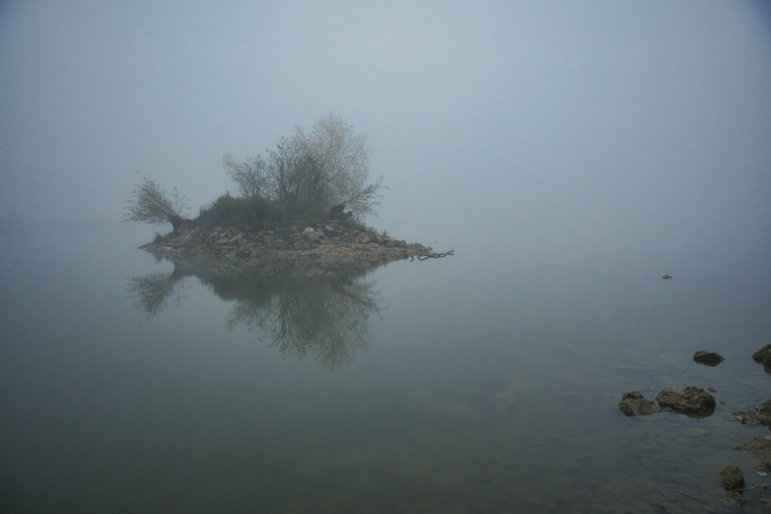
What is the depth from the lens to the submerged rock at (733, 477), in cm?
277.1
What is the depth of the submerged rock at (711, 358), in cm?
517.6
